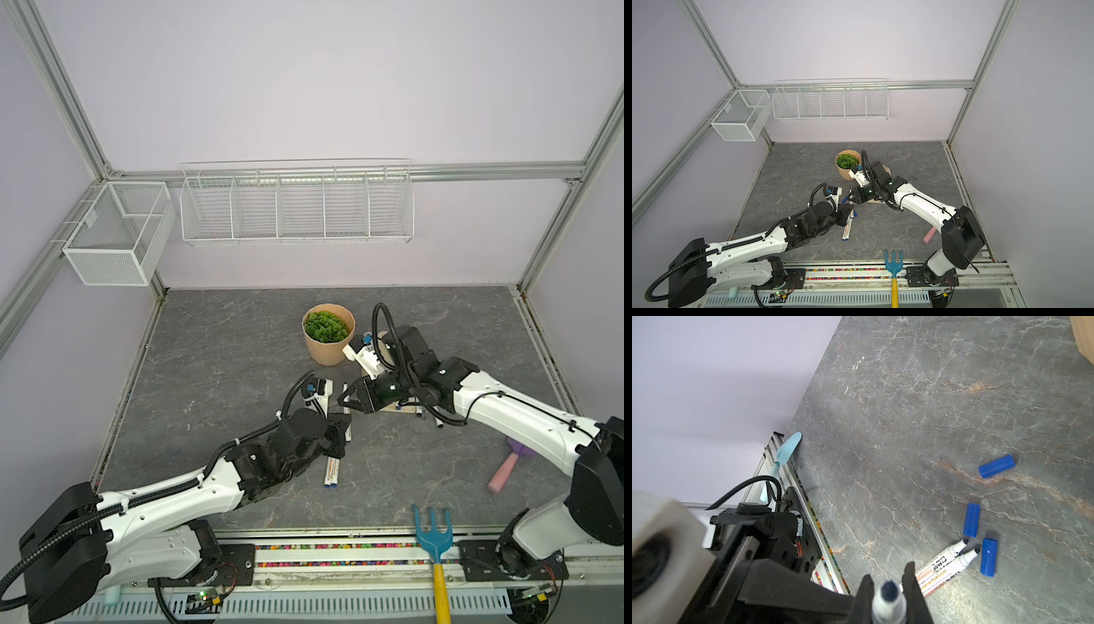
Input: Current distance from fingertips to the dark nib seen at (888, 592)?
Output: 1.5 in
